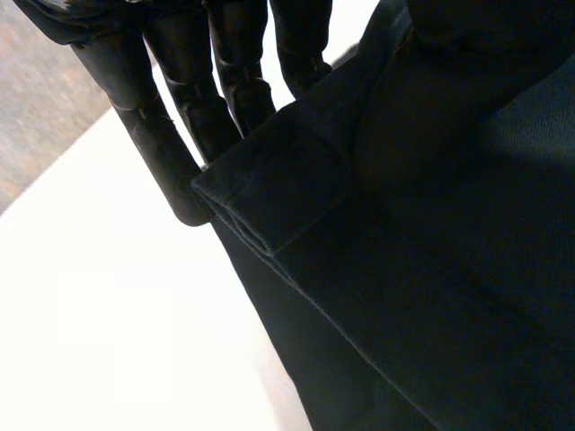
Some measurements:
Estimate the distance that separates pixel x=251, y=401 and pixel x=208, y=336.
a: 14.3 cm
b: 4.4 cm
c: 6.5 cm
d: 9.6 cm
b
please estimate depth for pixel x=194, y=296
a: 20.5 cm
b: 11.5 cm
a
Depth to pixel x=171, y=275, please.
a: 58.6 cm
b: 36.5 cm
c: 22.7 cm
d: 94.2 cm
c
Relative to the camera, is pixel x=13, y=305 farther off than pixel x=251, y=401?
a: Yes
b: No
a
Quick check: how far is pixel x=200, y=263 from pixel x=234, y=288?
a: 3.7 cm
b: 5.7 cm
a
